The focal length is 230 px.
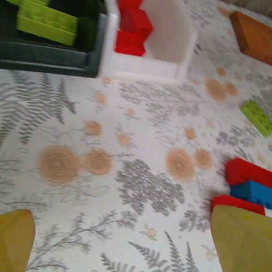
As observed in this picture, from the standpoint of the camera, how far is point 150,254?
22.6cm

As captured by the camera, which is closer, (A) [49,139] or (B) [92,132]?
(A) [49,139]

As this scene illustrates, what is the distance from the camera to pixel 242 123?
38.9 cm

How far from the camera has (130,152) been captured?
0.265 metres

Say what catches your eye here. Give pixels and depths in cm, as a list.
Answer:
- red brick [250, 173]: 30.9 cm
- black box [34, 53]: 21.5 cm
- blue brick [256, 193]: 28.6 cm

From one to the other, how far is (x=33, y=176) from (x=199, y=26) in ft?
1.391

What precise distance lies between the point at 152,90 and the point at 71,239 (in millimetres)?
215

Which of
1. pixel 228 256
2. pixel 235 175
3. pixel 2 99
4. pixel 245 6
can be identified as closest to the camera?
pixel 228 256

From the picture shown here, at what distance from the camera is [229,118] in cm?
37.8

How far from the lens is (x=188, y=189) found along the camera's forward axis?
0.281 meters

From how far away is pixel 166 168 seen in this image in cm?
27.9

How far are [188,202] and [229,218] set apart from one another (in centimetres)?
20.0

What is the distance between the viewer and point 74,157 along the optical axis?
0.759ft

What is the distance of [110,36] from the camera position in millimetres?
240

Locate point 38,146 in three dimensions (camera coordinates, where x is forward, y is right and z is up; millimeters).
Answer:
(219, -95, -10)

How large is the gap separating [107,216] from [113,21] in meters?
0.196

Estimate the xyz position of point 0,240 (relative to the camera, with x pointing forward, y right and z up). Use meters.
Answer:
(0.067, -0.041, -0.032)

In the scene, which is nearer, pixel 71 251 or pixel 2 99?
pixel 71 251
